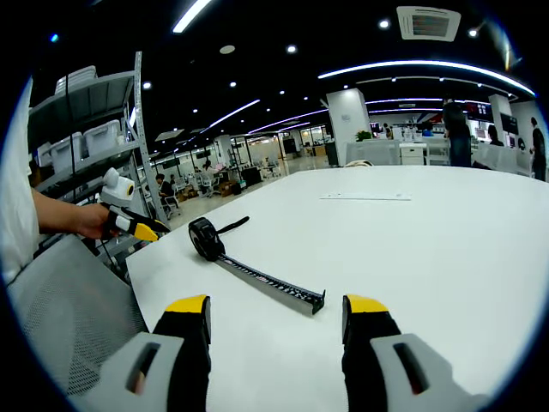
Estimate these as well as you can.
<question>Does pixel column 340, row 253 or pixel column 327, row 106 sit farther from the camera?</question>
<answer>Looking at pixel column 340, row 253 and pixel column 327, row 106, the one further back is pixel column 327, row 106.</answer>
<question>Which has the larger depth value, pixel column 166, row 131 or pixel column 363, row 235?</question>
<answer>Looking at pixel column 166, row 131 and pixel column 363, row 235, the one further back is pixel column 166, row 131.</answer>
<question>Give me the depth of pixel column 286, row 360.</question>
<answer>Pixel column 286, row 360 has a depth from the camera of 136 mm.</answer>
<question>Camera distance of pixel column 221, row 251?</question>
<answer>The depth of pixel column 221, row 251 is 362 mm.</answer>
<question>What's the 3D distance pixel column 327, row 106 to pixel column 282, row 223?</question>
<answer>In the real scene, pixel column 327, row 106 and pixel column 282, row 223 are separated by 5880 mm, point to point.</answer>
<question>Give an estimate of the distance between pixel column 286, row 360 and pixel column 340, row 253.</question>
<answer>A straight line from pixel column 286, row 360 to pixel column 340, row 253 would be 196 mm long.</answer>
